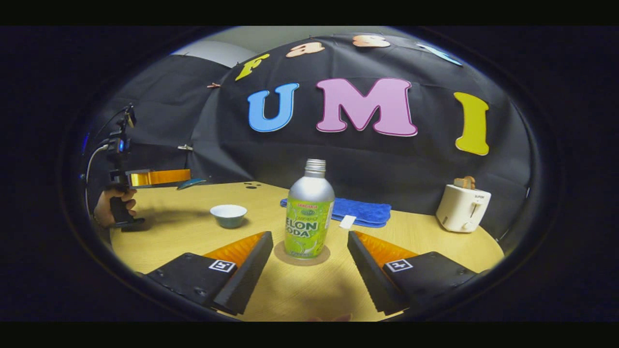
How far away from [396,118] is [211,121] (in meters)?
1.02

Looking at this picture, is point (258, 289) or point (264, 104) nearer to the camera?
point (258, 289)

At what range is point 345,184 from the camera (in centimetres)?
55.2

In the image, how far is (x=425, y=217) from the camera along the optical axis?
387 mm

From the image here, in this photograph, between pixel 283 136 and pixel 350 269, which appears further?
pixel 283 136

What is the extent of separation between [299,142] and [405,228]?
0.53 meters

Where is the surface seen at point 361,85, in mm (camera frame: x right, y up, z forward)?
(193, 424, 384)

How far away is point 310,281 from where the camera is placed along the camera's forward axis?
0.504 ft

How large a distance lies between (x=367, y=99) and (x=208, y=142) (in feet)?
3.05

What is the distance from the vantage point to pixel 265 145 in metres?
0.68

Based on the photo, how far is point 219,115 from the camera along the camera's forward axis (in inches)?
23.95

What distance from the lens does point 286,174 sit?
672mm

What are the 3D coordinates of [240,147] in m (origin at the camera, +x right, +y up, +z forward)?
(-0.390, 0.241, 0.725)

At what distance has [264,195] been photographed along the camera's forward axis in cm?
56.3

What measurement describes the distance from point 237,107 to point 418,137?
86.0 cm

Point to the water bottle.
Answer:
(308, 216)

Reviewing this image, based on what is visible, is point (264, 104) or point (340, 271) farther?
point (264, 104)

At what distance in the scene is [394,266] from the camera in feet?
0.22

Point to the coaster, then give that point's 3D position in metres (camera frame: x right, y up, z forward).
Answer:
(302,261), at (-0.012, -0.134, 0.200)
